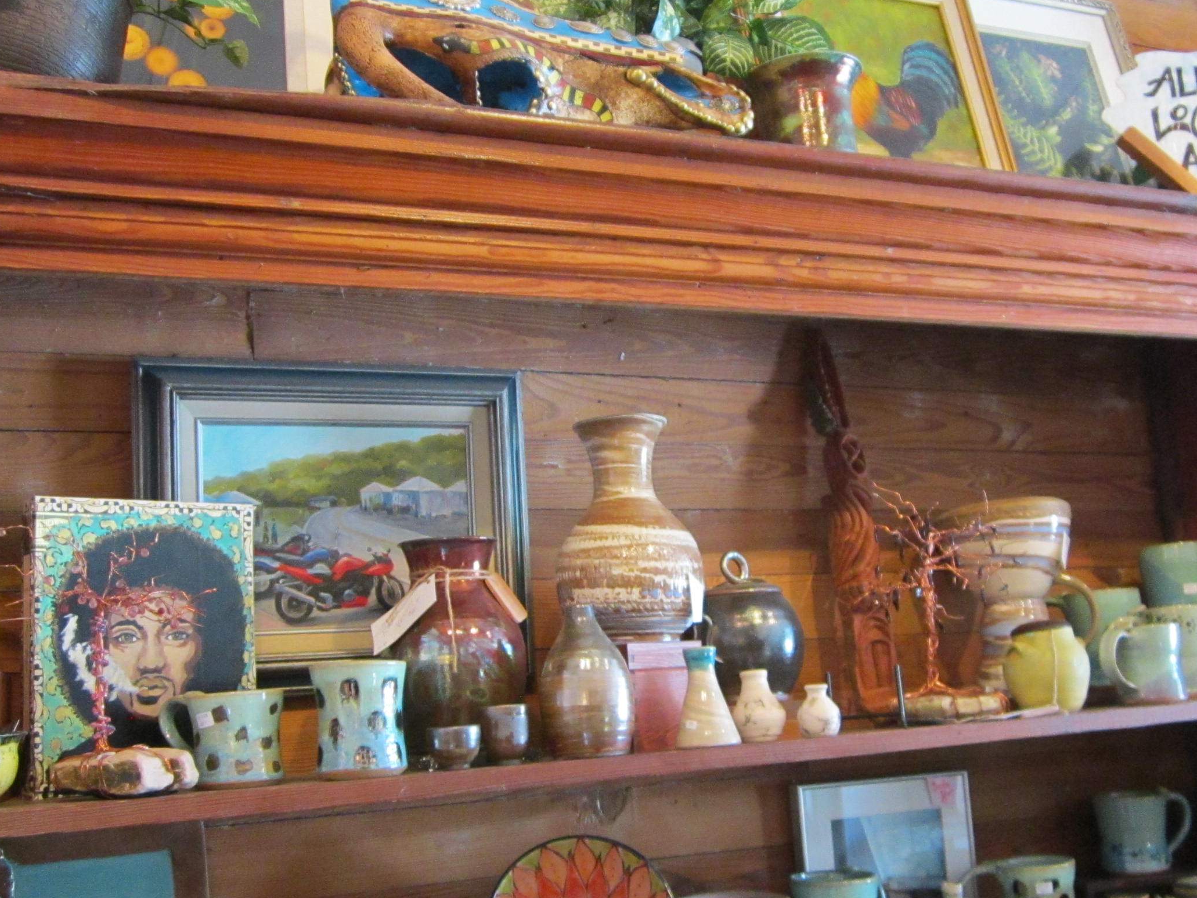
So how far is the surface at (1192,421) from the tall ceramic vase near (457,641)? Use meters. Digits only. 1.0
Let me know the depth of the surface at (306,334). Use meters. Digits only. 2.0
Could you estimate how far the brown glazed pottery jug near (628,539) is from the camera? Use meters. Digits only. 2.0
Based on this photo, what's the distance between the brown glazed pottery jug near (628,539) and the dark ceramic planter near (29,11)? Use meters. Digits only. 0.7
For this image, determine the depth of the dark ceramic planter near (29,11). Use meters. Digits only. 1.7
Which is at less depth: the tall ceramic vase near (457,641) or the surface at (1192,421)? tall ceramic vase near (457,641)
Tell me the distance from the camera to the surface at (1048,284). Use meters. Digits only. 2.1
